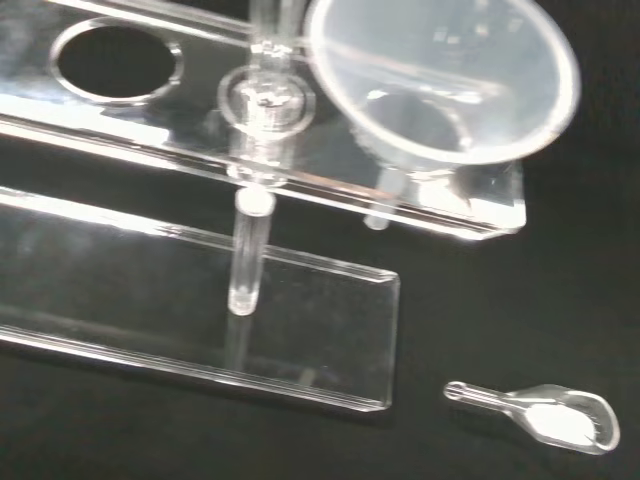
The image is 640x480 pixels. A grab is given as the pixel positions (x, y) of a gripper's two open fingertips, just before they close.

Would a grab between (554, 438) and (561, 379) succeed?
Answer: Yes

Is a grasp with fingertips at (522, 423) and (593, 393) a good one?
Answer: No

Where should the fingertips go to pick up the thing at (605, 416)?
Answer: [[553, 441], [561, 376]]

